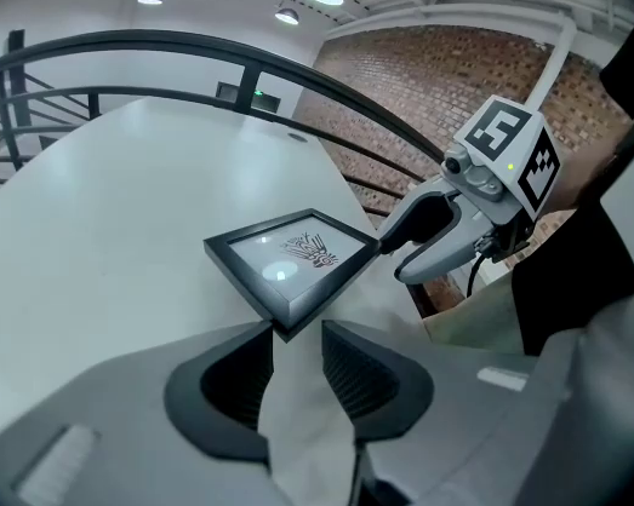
the surface at (x=189, y=321) depth value (cm) = 11.2
the surface at (x=161, y=191) vs the surface at (x=250, y=159) nearer = surface at (x=161, y=191)
additional distance the surface at (x=361, y=201) beyond the surface at (x=453, y=234) (cm) = 205.2
